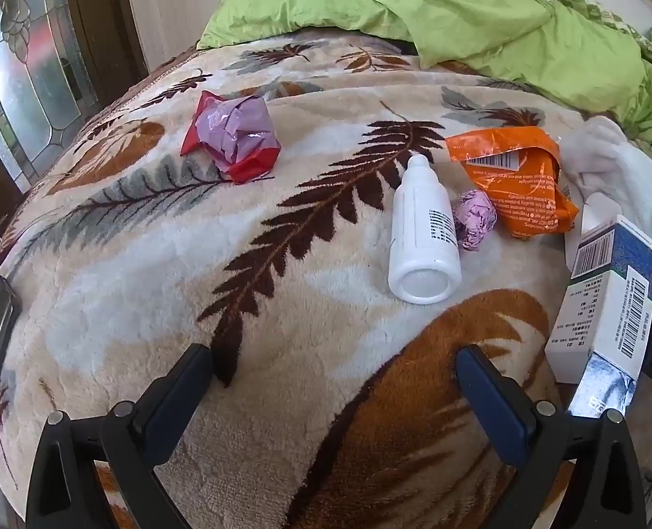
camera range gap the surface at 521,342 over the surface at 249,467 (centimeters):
2.4
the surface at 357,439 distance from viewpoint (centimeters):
8.6
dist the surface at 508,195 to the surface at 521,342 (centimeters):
7.8
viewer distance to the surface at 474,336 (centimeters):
10.8
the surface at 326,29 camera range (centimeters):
37.5
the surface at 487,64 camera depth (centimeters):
33.2
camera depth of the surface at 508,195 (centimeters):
12.9
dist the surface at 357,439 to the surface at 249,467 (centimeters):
4.0
